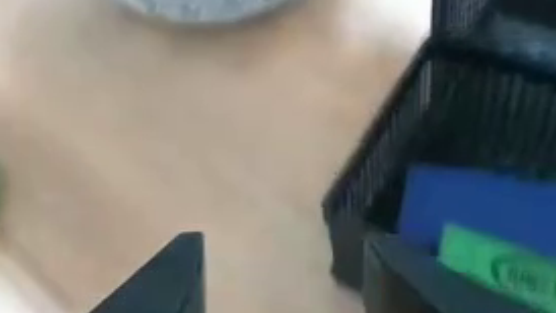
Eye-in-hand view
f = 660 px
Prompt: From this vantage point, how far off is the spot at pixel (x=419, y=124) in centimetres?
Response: 16.7 cm

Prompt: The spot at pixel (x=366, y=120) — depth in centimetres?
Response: 18.6 cm

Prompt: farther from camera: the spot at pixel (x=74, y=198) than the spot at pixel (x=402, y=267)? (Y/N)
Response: Y

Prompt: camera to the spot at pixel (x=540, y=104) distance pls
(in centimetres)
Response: 15.8 cm

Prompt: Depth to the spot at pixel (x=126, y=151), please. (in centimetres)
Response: 19.3 cm

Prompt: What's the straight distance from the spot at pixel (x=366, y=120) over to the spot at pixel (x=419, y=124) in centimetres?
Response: 2.2 cm

